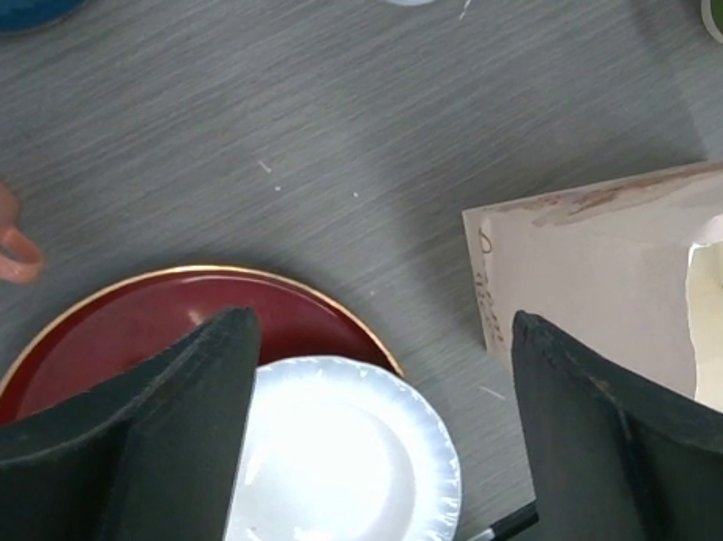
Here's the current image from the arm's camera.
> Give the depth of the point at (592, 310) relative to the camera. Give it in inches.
10.5 inches
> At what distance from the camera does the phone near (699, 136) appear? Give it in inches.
There isn't a phone in this view.
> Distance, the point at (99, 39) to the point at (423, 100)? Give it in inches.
8.8 inches
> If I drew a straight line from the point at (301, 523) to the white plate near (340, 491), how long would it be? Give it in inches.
1.4 inches
